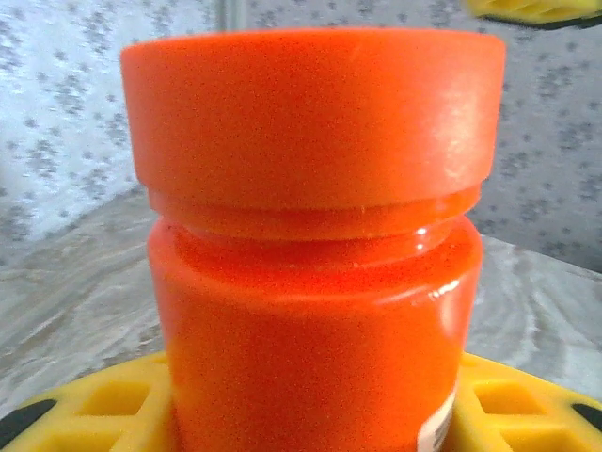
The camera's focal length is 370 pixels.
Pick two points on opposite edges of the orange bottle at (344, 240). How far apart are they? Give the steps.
Actual span ≈ 5.2 cm
Edge pixels: (149, 240), (480, 240)
Apparent span = 480 - 149 = 331 px
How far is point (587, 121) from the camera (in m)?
0.516
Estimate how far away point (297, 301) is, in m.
0.044
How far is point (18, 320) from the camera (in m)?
0.382
